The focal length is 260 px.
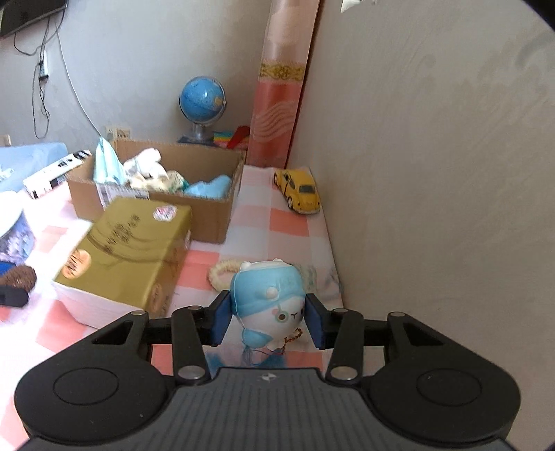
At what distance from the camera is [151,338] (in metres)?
0.081

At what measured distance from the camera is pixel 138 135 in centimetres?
120.0

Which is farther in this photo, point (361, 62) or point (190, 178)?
point (190, 178)

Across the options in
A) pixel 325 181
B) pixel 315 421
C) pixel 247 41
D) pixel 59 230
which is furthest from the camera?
pixel 247 41

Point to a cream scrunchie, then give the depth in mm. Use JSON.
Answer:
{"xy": [222, 274], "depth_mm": 266}

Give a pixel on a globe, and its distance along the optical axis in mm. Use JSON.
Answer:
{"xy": [201, 96], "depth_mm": 927}

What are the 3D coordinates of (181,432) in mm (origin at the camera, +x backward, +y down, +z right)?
(-37, 37, -17)

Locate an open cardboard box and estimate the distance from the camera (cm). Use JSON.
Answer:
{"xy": [208, 222], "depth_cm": 28.6}

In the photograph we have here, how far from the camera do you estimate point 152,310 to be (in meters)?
0.178

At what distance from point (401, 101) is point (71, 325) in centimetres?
38.1

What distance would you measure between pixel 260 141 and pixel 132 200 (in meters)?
0.665

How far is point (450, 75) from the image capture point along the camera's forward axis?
123mm

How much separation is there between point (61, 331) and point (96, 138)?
4.775ft

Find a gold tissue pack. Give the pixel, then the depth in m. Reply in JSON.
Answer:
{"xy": [131, 243], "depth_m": 0.203}

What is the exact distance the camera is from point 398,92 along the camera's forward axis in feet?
0.655

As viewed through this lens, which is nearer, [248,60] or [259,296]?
[259,296]

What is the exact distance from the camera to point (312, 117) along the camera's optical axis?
0.581 metres

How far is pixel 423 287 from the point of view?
5.98 inches

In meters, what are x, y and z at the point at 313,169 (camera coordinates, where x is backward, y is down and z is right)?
(-0.508, -0.139, 0.089)

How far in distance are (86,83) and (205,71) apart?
70.9 centimetres

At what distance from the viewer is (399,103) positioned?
0.198 m

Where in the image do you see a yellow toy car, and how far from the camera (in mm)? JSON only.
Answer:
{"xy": [298, 191], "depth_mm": 385}
